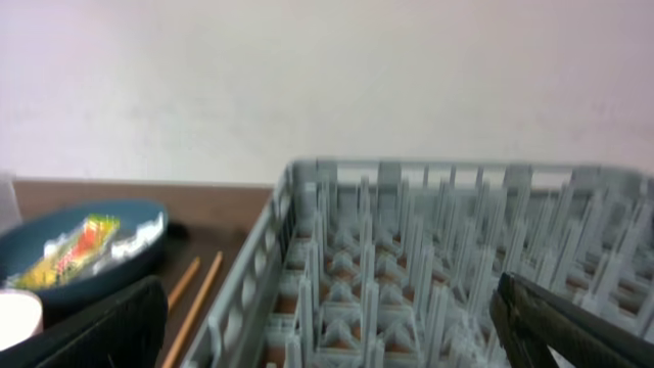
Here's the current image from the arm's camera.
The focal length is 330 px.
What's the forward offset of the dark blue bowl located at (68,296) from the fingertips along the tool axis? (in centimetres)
To be level with the dark blue bowl located at (68,296), the gripper must still advance 18 centimetres.
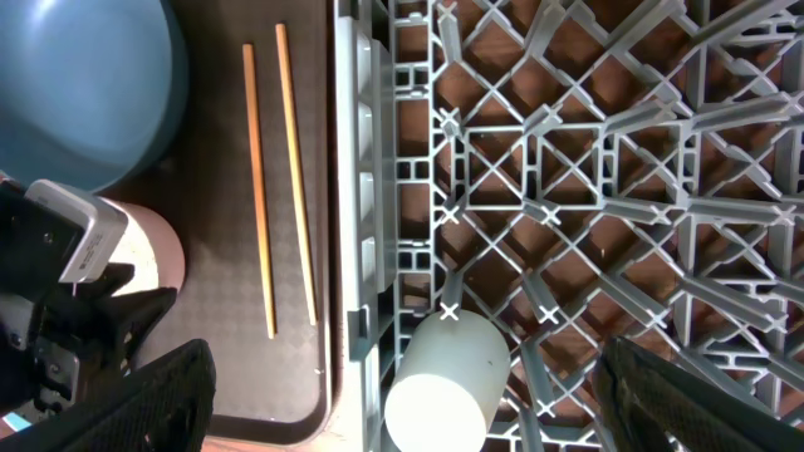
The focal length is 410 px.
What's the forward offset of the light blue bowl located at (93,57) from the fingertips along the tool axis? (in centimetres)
To be level with the light blue bowl located at (93,57), the gripper must still advance 30 centimetres.
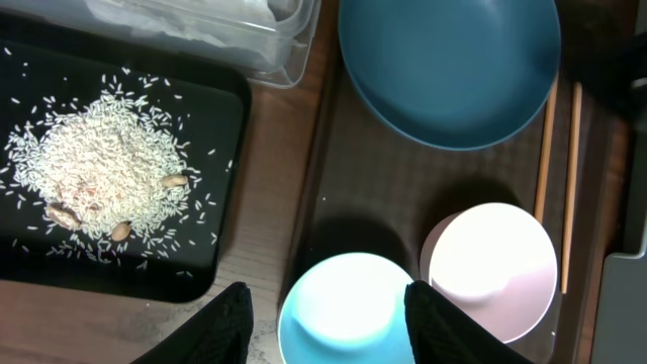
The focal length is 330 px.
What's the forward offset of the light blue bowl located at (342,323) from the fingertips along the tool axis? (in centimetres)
To be level with the light blue bowl located at (342,323), the gripper must still advance 14 centimetres.
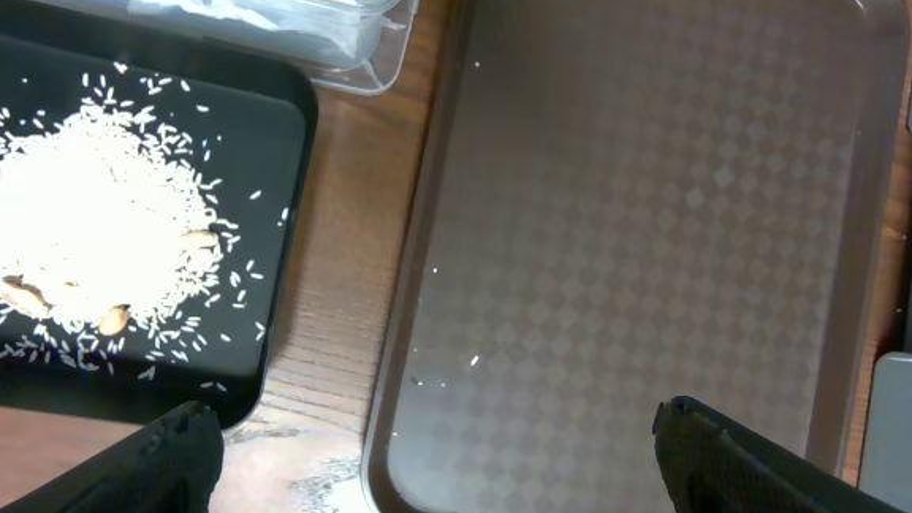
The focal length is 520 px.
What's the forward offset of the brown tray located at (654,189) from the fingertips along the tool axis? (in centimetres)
To be level with the brown tray located at (654,189), the gripper must still advance 24 centimetres.
